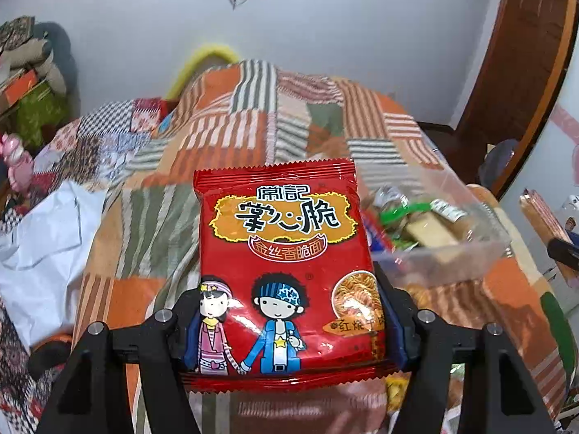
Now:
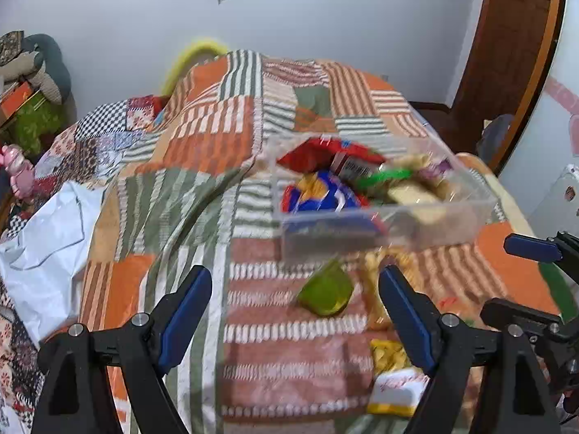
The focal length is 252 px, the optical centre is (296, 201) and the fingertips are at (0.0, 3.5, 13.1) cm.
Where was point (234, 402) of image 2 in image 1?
out of view
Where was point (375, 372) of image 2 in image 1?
[388, 408]
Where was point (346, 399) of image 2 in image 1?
out of view
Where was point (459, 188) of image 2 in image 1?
[475, 227]
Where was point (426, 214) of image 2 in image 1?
[443, 255]
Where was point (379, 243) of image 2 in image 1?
[398, 282]
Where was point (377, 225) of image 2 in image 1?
[398, 267]
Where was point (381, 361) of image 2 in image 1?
[396, 398]
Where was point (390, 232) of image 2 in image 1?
[408, 271]
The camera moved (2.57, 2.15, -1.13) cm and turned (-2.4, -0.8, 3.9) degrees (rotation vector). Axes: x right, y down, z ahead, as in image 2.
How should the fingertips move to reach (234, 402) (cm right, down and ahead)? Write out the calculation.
Match in image 1: out of view, so can't triangulate
Depth ≈ 14.6 cm
Right of the camera ≈ -4.8 cm
Down from the camera ≈ 15.8 cm
Offset = (right, down, depth) - fingertips = (-4.8, 15.8, 14.6) - (0.0, 3.5, 13.1) = (-4.8, 12.3, 1.5) cm
Would the fingertips close on that exact spot? no
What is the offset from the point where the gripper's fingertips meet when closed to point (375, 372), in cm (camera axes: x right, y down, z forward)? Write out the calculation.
Match in image 1: (388, 408)
Lens distortion: too large to triangulate
Depth ≈ 16.6 cm
Right of the camera ≈ 6.5 cm
Down from the camera ≈ 14.2 cm
Offset = (right, down, depth) - fingertips = (6.5, 14.2, 16.6) - (0.0, 3.5, 13.1) = (6.5, 10.7, 3.5) cm
Would the fingertips close on that exact spot? no
